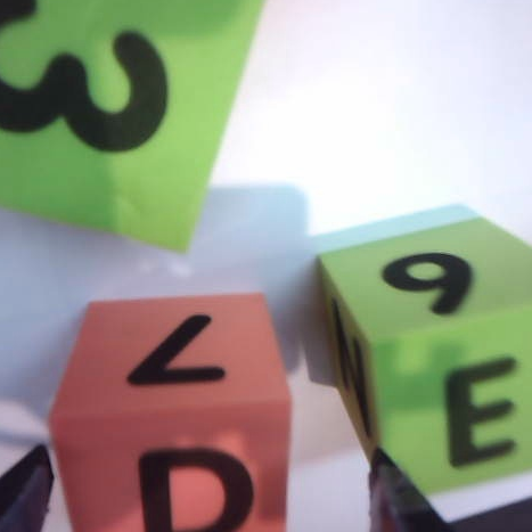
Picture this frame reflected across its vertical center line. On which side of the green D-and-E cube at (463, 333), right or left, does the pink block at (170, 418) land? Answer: right
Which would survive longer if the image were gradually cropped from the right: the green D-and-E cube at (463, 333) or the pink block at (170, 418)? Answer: the pink block
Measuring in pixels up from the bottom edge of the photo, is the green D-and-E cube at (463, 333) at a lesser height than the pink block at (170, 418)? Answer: no
